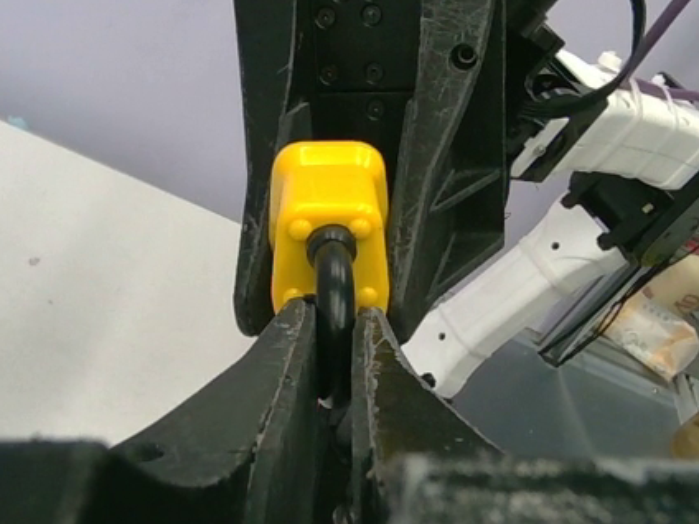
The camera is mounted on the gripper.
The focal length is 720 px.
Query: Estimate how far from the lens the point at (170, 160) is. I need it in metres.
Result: 0.899 metres
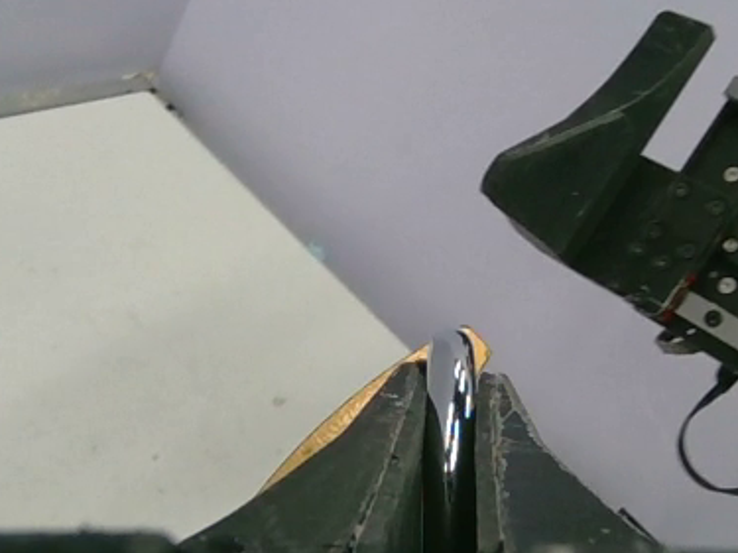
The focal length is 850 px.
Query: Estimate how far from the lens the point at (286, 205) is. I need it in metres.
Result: 1.013 metres
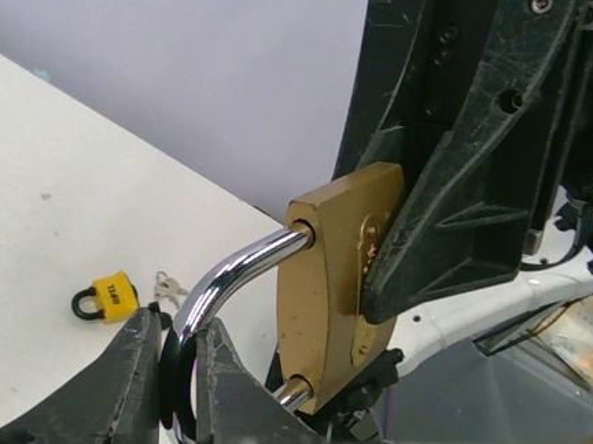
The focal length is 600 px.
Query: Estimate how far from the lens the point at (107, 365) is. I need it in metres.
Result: 0.101 metres
